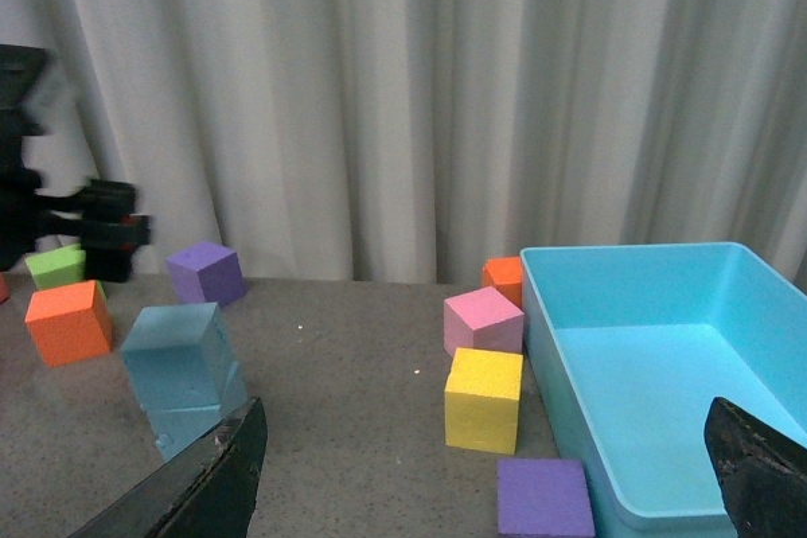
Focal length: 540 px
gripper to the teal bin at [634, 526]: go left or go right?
Right, no doubt.
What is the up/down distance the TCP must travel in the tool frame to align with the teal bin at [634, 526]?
The teal bin at [634, 526] is 19.0 cm down.
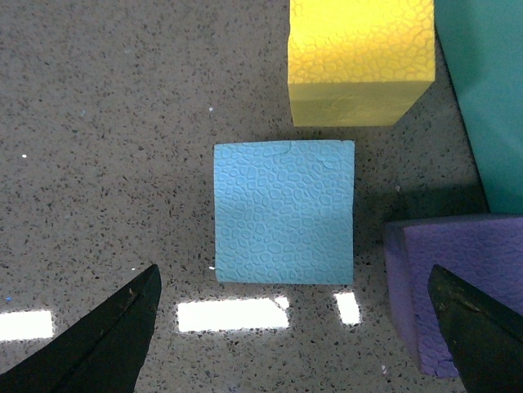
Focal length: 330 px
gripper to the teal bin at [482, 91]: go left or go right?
Right, no doubt.
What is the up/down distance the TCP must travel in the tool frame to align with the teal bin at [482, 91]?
The teal bin at [482, 91] is 3.7 cm up.
